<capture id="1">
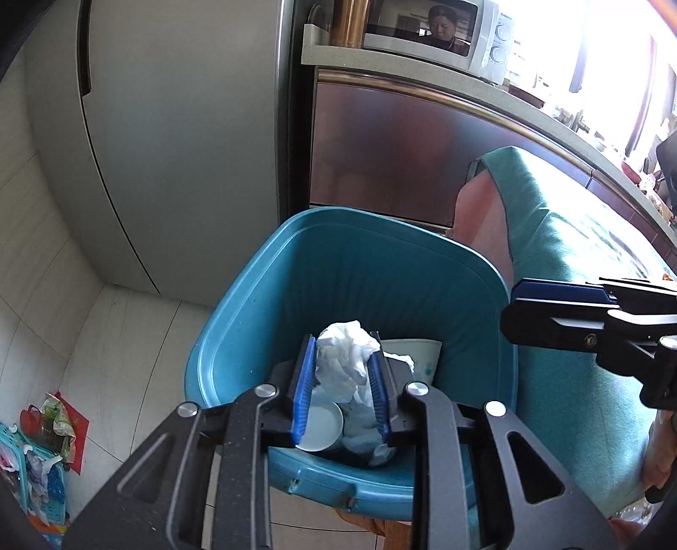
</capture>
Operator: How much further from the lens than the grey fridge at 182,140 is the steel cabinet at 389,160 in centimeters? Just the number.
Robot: 11.5
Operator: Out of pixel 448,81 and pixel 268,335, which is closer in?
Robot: pixel 268,335
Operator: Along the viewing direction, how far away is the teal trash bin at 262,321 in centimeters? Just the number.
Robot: 19.2
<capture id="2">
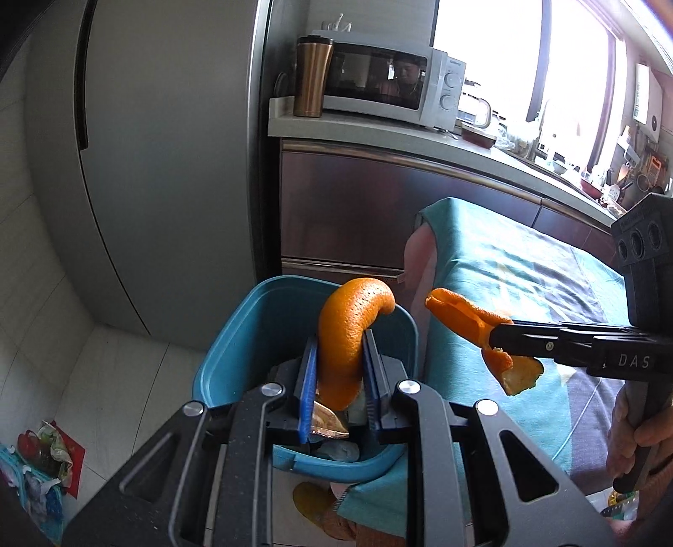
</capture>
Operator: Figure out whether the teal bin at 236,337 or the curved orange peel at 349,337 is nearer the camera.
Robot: curved orange peel
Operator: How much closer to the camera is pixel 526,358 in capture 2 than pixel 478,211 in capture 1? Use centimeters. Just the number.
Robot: 27.6
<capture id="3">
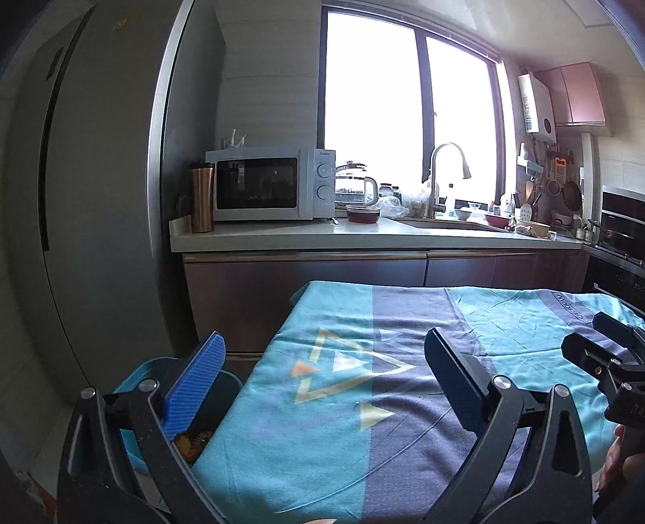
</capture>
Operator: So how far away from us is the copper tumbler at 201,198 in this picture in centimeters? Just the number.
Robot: 62.1
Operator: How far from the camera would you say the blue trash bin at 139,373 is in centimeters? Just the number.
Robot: 27.5
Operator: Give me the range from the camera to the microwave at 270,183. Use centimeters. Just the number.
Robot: 76.9
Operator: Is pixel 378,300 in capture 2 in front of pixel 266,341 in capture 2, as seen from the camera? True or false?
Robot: True.
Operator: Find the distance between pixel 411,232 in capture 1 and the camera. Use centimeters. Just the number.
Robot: 20.4
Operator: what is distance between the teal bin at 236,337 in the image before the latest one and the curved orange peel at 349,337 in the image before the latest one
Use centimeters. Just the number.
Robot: 18.0
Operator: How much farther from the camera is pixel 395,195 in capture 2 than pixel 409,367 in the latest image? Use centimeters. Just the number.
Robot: 30.8
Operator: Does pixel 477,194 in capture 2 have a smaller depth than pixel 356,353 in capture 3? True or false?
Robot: False.
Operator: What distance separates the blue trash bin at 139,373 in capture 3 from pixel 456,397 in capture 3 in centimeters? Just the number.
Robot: 41.0
